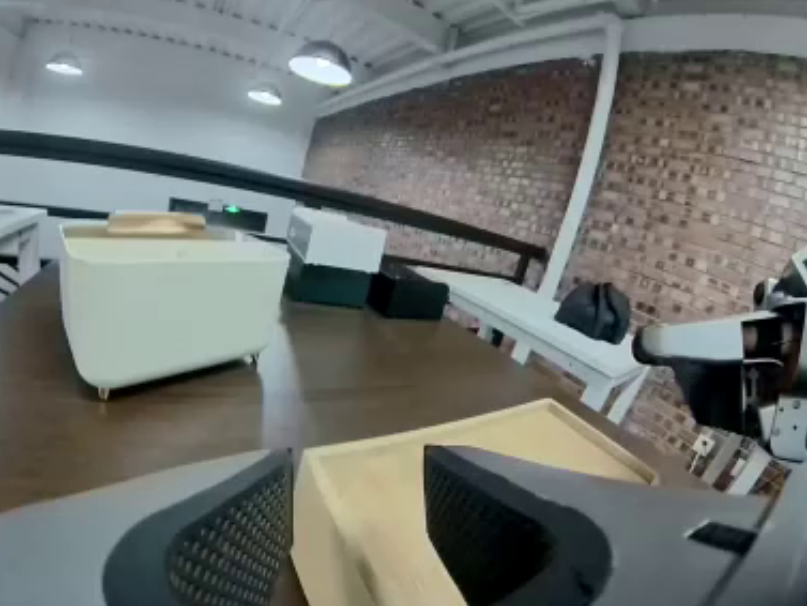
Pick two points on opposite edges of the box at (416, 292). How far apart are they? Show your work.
Real size ≈ 16.6 cm
Opposite edges: (369, 290), (448, 295)
Apparent size = sqrt((448 - 369)^2 + (295 - 290)^2) = 79 px
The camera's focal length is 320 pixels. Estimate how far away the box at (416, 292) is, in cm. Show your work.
Distance from the camera = focal length * real size / apparent size = 320 * 16.6 / 79 = 67.2 cm
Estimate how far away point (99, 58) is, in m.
3.632
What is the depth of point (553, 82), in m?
1.977
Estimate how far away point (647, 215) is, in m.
1.433
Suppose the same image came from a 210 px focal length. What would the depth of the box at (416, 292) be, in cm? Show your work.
Distance from the camera = focal length * real size / apparent size = 210 * 16.6 / 79 = 44.1 cm
